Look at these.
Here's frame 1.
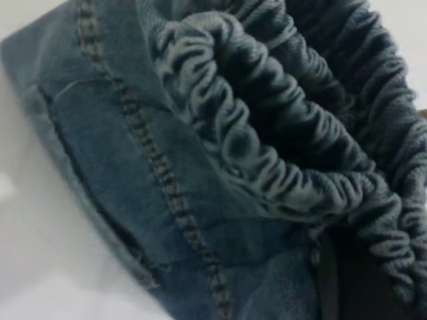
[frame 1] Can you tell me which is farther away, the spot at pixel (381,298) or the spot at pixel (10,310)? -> The more distant is the spot at pixel (10,310).
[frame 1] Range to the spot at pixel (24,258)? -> Close to 10.5in.
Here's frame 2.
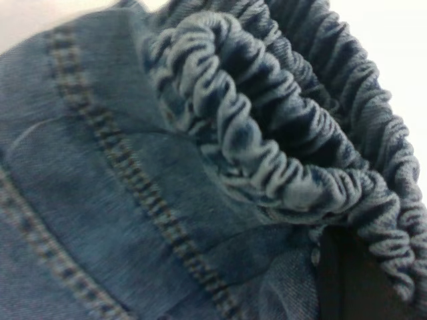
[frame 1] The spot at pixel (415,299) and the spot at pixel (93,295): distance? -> Around 9.7in.
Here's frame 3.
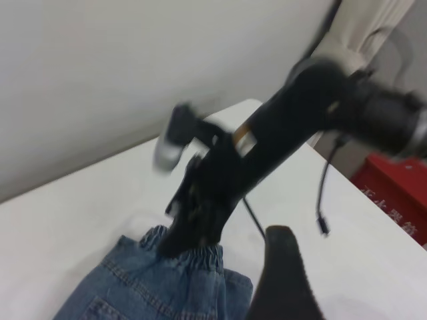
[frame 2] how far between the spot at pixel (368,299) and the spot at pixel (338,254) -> The distance is about 0.8in.
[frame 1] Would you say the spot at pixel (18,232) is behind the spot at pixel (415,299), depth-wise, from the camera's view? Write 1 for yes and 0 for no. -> 1
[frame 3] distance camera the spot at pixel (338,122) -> About 13.8in from the camera.
